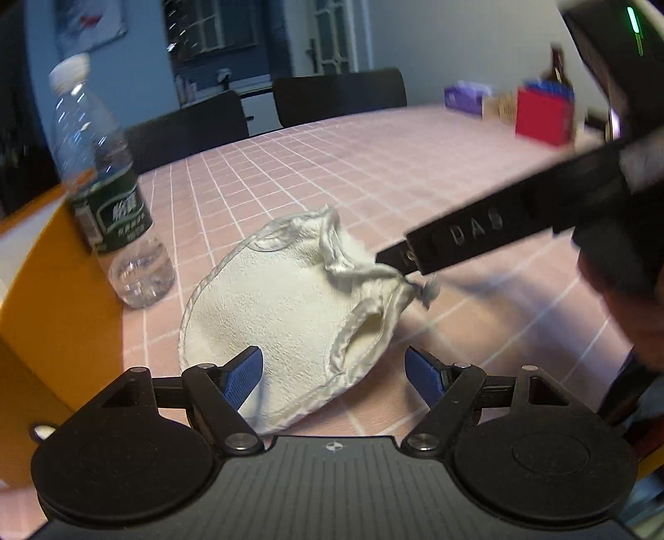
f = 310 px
Out of the spot at (321, 151) and the spot at (550, 201), closest to the camera is the spot at (550, 201).
Looking through the camera, the spot at (488, 123) is about 662 millimeters away.
The estimated depth of the spot at (296, 529) from the camera is 38 millimeters.
The spot at (469, 325) is at a depth of 201 millimeters.
Measured from the camera, the spot at (137, 60) is 1176 millimeters away.
The spot at (279, 102) is at a depth of 766 millimeters.
